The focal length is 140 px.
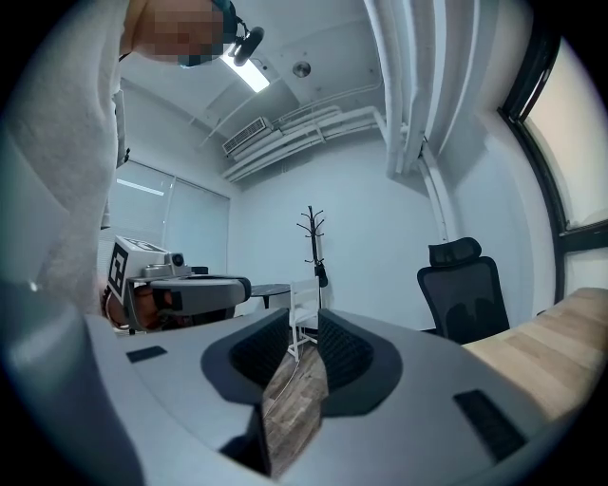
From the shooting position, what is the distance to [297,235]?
2.06 metres

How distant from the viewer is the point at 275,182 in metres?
2.42

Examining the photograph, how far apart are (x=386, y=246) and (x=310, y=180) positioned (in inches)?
55.91

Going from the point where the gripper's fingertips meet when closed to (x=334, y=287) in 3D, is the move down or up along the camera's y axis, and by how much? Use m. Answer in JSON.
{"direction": "down", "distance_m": 0.556}

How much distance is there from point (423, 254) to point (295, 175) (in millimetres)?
2121

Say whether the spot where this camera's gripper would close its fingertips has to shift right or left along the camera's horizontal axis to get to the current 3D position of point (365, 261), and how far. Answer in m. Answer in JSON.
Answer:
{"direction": "right", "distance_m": 0.745}

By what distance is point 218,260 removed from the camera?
2313mm

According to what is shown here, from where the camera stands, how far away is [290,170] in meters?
2.31

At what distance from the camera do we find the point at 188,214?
1878 millimetres

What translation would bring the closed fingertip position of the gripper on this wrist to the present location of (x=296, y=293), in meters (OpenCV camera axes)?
(-0.056, 0.489, 1.252)

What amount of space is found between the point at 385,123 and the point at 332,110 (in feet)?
2.50

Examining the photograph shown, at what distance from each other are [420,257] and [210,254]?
300.1 cm

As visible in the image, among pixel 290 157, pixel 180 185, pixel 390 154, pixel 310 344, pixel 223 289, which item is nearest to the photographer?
pixel 223 289

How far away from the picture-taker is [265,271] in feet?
7.32

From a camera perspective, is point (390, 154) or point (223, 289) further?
point (390, 154)

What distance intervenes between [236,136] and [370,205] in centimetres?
224.6

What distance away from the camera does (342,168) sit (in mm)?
1889

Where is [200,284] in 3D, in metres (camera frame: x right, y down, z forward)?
(-0.090, 0.040, 0.108)

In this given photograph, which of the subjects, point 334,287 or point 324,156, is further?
point 324,156

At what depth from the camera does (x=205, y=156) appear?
209.7 centimetres

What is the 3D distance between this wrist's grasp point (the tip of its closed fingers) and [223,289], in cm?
6.6

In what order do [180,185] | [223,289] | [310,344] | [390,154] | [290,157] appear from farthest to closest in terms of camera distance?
[290,157], [180,185], [310,344], [390,154], [223,289]

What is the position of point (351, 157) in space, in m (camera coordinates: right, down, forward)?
(0.703, -1.184, 1.844)

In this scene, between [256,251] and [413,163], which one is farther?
[256,251]

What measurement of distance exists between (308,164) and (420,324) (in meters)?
2.69

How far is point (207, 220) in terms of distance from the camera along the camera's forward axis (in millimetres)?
2170

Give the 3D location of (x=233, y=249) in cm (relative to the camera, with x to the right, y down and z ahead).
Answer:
(-132.6, 19.3, 255.0)
